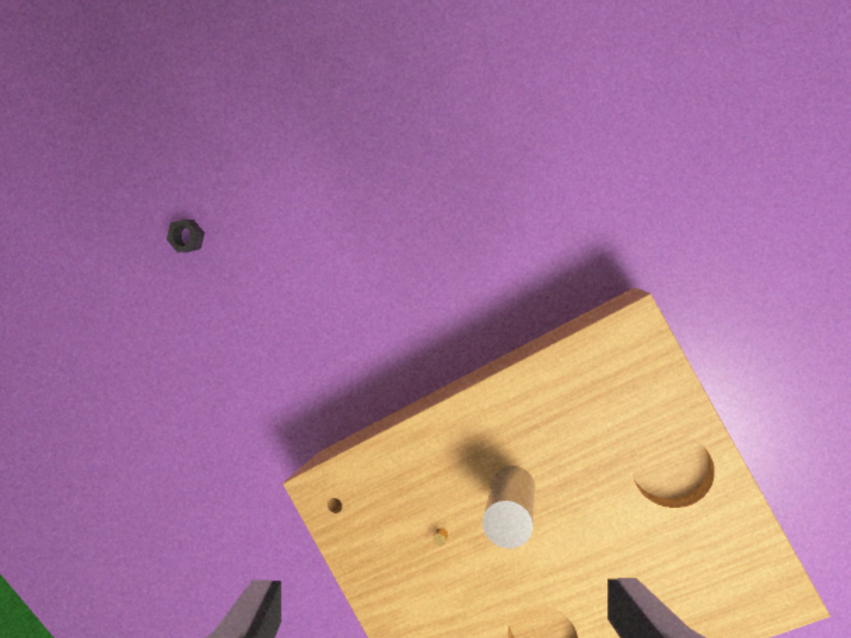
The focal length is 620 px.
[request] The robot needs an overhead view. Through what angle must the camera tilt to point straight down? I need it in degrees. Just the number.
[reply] 13
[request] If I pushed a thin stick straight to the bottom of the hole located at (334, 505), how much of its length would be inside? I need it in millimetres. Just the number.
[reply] 12
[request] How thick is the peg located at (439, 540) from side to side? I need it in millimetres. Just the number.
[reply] 7
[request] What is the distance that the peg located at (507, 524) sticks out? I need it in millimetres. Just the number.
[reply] 47
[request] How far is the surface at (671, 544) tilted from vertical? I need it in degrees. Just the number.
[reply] 90
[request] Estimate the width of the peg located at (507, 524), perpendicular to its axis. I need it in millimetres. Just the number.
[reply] 22
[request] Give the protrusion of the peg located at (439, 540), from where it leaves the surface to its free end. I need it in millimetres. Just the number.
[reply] 7
